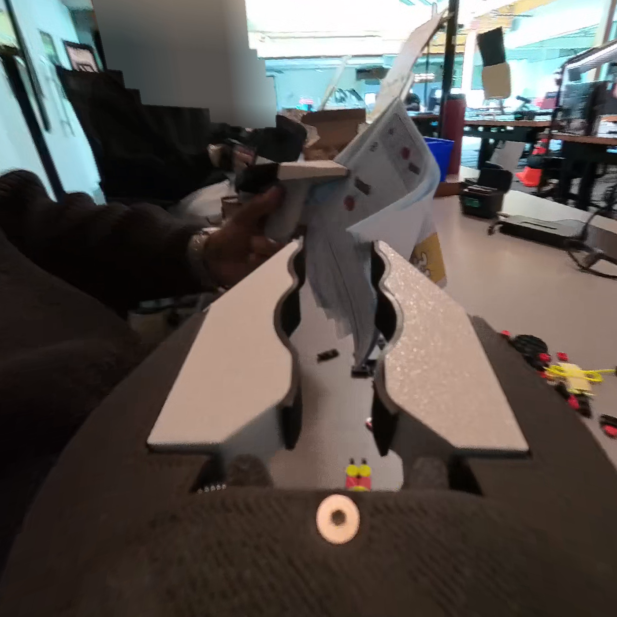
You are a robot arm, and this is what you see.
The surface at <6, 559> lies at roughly 6.9 inches from the camera.
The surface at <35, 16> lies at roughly 159.8 inches from the camera.
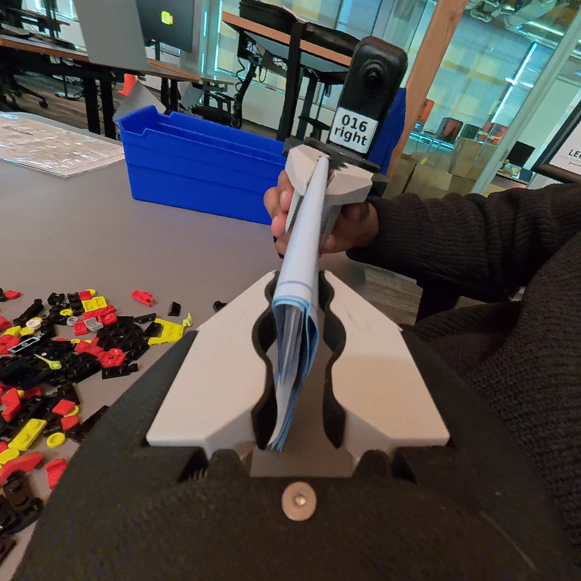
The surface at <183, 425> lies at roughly 2.6 inches from the camera.
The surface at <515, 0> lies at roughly 161.2 inches from the camera.
